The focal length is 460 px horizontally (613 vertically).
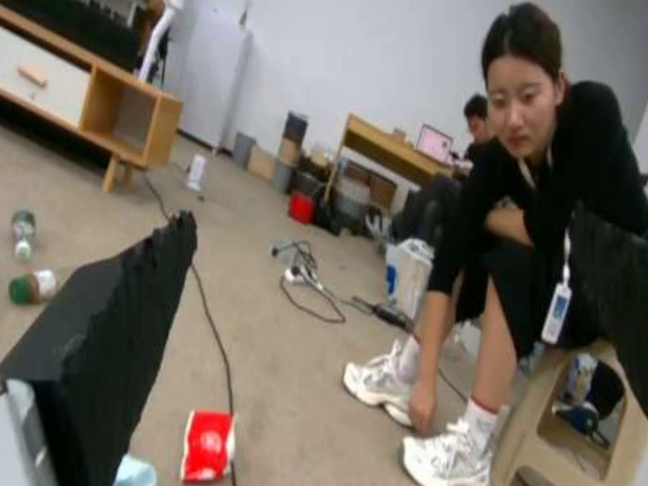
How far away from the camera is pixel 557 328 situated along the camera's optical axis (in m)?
1.08

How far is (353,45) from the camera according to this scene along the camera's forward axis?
189.13 inches

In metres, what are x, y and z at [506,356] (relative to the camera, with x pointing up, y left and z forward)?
(-0.220, -0.469, 1.162)

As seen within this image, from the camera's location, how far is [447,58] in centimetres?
485.7

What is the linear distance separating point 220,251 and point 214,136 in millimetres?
2815

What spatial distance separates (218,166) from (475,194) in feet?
10.44

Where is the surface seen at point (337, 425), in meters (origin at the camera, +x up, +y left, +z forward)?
(-0.365, -0.036, 1.234)

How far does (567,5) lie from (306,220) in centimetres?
356.6

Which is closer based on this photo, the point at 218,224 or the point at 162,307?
the point at 162,307

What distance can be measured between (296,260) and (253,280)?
537mm

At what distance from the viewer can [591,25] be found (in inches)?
192.08

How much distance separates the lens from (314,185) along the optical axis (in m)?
3.79

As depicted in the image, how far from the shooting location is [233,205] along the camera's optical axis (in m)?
3.02

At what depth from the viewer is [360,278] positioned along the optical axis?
2793mm

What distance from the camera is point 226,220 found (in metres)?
2.60

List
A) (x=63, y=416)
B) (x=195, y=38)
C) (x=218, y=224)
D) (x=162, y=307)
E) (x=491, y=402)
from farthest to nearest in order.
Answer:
(x=195, y=38)
(x=218, y=224)
(x=491, y=402)
(x=162, y=307)
(x=63, y=416)

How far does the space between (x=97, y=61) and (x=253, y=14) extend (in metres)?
2.98

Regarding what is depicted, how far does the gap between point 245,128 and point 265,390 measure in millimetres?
3863

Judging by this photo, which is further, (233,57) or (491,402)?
(233,57)

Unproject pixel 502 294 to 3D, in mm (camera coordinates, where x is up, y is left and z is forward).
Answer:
(-100, -462, 1167)

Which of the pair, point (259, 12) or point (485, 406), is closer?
point (485, 406)

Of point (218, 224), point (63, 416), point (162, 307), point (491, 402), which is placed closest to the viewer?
point (63, 416)

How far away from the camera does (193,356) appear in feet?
3.99
